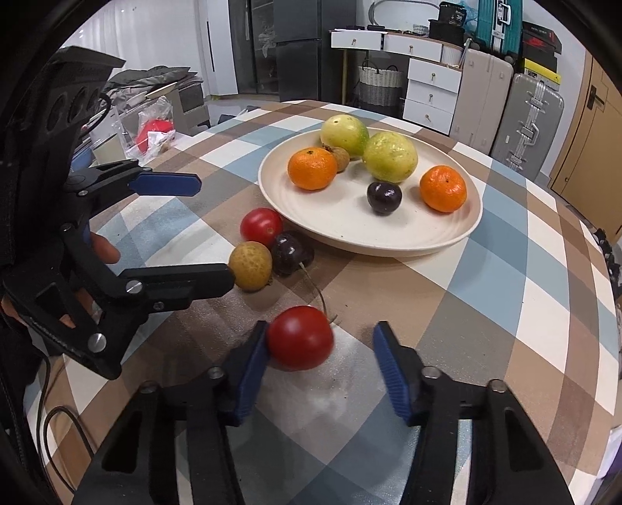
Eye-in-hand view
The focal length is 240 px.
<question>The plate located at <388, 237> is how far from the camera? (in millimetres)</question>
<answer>187 millimetres.</answer>
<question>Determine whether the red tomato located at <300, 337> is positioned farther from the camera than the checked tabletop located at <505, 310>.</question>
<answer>No.</answer>
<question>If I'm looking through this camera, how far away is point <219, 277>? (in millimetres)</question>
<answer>113 millimetres.</answer>
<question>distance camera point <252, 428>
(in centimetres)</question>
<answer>10.7 centimetres.</answer>
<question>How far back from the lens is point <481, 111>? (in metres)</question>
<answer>1.091 metres.</answer>
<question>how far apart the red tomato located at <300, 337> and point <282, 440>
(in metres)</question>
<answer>0.063 metres.</answer>
